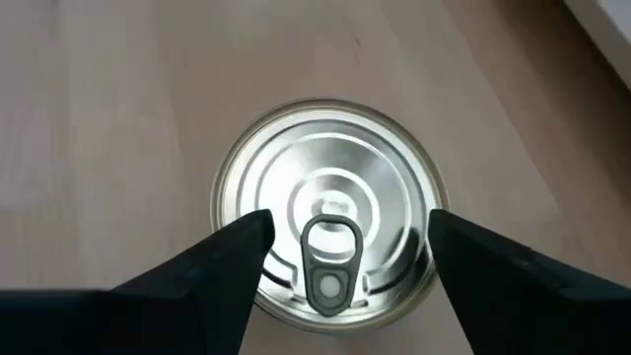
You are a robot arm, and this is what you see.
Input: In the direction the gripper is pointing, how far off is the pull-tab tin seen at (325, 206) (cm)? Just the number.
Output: 0.9
